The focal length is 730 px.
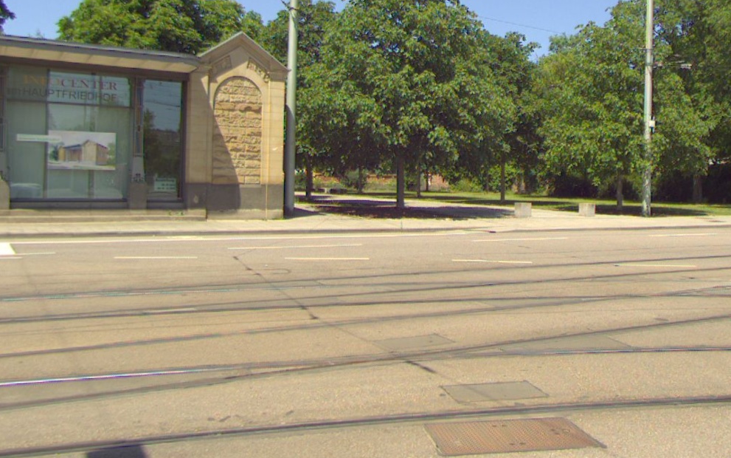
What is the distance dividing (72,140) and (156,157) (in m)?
5.26

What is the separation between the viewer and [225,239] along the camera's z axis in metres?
15.3

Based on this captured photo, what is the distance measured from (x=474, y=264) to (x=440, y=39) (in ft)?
48.5

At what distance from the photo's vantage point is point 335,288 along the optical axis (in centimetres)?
938

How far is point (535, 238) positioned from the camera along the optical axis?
16.6 m

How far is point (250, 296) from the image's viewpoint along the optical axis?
8.67m

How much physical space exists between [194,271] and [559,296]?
16.8ft

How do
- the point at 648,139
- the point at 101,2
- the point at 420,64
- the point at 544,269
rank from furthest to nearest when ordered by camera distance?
the point at 101,2 > the point at 648,139 > the point at 420,64 > the point at 544,269

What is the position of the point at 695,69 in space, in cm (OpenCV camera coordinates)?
(1968, -907, 4184)

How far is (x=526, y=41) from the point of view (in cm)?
3925

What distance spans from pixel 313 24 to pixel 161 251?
22.0 meters

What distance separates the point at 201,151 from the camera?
21385mm

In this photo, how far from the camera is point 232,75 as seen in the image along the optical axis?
2170 cm

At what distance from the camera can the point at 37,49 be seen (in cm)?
1927

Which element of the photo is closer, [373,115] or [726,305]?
[726,305]

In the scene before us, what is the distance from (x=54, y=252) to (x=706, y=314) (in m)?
9.69

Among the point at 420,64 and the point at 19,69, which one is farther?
the point at 420,64

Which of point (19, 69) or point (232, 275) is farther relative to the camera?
point (19, 69)

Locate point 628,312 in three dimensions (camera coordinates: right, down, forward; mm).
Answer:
(2875, 863, 7888)

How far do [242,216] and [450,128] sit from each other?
7.61 metres

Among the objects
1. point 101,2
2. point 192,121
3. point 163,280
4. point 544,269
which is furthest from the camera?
point 101,2

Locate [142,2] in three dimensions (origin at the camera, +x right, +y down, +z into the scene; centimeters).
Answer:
(-1156, -1132, 3757)

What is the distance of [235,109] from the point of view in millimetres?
21893
